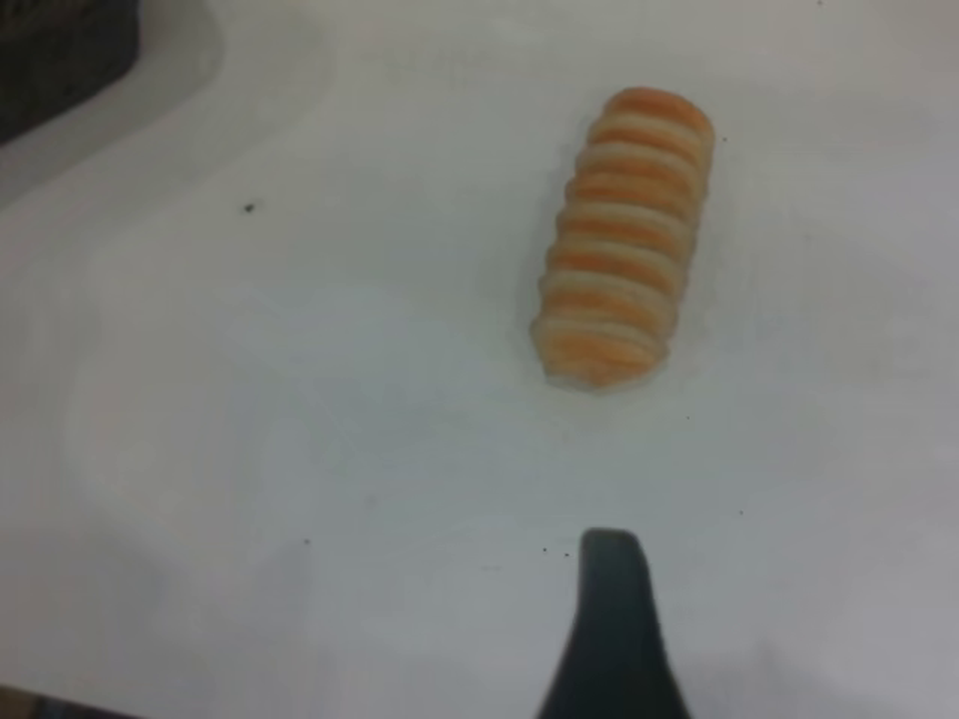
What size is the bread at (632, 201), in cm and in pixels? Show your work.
Actual size ≈ 14.4 cm
Opposite edges: (588, 385), (659, 90)
Size in the image = √((659 - 588)² + (385 - 90)²) = 303 px
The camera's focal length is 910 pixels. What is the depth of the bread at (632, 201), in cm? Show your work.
Distance from the camera = focal length × actual size / size in the image = 910 × 14.4 / 303 = 43.2 cm
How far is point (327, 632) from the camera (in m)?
0.401
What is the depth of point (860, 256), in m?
0.435
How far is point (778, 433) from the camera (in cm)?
41.2
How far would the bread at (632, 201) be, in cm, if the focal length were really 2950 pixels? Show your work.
Distance from the camera = focal length × actual size / size in the image = 2950 × 14.4 / 303 = 140.2 cm
